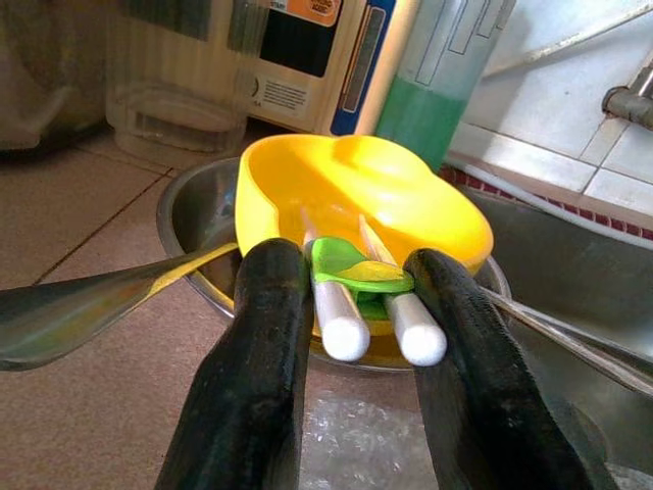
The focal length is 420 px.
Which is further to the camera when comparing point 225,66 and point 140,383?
point 225,66

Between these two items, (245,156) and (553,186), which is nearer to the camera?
(245,156)

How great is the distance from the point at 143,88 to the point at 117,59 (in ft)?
0.065

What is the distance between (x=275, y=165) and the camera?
0.637ft

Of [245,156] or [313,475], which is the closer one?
[313,475]

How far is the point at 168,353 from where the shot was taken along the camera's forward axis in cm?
15.0

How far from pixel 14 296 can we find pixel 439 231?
172 millimetres

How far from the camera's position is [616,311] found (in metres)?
0.490

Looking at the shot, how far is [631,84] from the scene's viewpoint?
1.437ft

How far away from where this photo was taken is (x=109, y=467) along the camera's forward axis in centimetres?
11.6

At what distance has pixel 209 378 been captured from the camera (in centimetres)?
6.0

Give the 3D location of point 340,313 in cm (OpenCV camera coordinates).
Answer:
(0.2, 1.2, 7.2)

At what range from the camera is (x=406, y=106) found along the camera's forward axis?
0.294 meters

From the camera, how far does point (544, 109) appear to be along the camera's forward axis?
462mm

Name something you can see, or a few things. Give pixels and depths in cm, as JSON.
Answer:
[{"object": "green clip", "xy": [357, 272], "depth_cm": 9.5}]

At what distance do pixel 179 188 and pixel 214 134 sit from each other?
95 millimetres

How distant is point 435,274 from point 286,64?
0.245 metres

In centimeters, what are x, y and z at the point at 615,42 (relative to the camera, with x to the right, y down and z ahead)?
(29.4, -20.7, 42.3)
